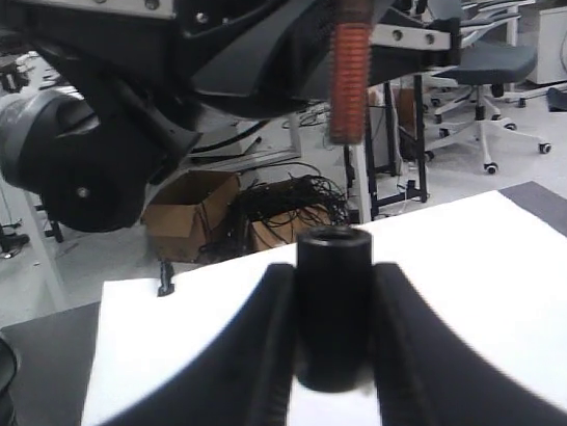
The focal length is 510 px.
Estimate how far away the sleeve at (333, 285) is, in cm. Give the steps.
True span ≈ 3.5 cm
Edge pixels: (333, 225), (333, 392)
Span in the image = 392 - 225 = 167 px
Distance = focal length × true span / span in the image = 510 × 3.5 / 167 = 10.7 cm
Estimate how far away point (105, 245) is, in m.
2.378
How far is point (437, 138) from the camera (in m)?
2.934
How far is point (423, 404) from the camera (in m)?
0.067
